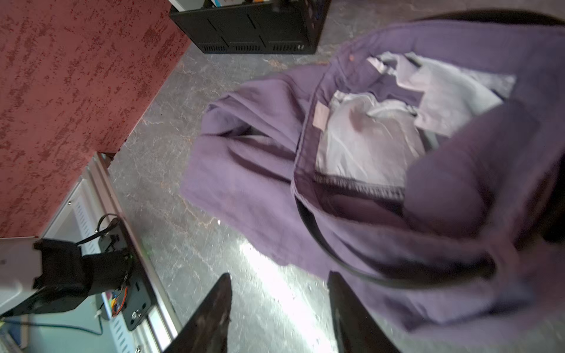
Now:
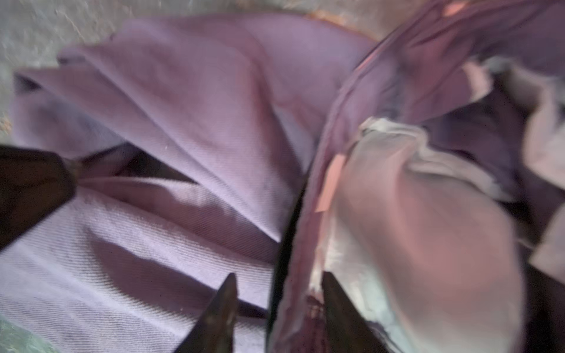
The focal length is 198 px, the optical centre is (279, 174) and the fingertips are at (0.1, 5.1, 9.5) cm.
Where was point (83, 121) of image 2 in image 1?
[225, 119]
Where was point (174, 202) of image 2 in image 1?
[257, 143]
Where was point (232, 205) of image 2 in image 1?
[281, 143]
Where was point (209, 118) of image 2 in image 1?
[271, 105]
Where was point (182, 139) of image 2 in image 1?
[261, 114]
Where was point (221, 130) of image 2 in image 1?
[276, 108]
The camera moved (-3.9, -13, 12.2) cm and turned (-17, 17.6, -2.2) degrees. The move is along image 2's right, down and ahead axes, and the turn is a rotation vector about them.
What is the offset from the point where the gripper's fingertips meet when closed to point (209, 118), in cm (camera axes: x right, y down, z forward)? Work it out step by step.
Same point in image 1: (271, 105)
Lens distortion: small, but non-square pixels can throw off triangulation
Depth by eye ≈ 12.4 cm
Right of the camera ≈ -4.4 cm
Down from the camera ≈ -3.3 cm
From the fingertips = (right, down, depth) − fingertips = (-4.4, -3.3, 12.4) − (0.1, 5.1, 9.5) = (-4.5, -8.4, 2.9) cm
Would the fingertips close on that exact spot? no
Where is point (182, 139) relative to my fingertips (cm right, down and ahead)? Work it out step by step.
Same point in image 1: (261, 114)
Lens distortion: small, but non-square pixels can throw off triangulation
Depth by eye ≈ 12.0 cm
Right of the camera ≈ -5.9 cm
Down from the camera ≈ -1.9 cm
From the fingertips = (right, down, depth) − fingertips = (-5.9, -1.9, 12.0) − (0.1, 5.1, 9.5) = (-6.0, -7.0, 2.5) cm
Would the fingertips close on that exact spot? no
